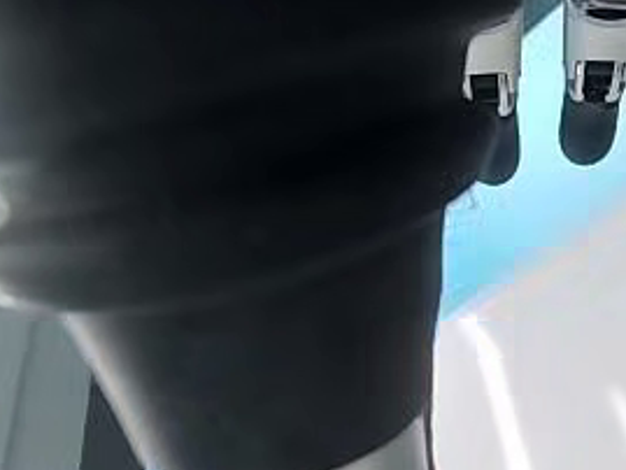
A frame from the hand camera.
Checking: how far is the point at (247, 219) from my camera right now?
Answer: 0.061 metres
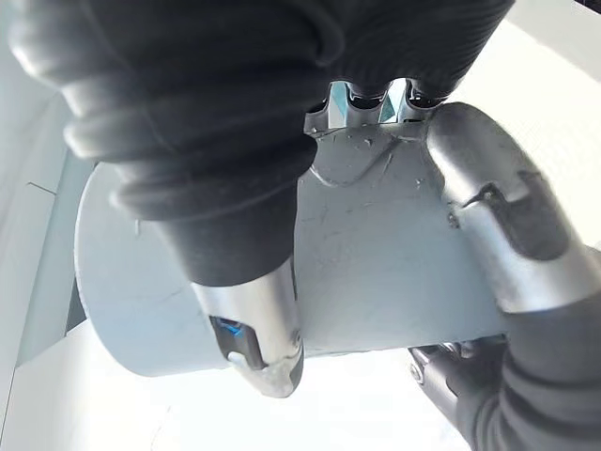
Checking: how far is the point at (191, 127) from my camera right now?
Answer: 0.050 metres
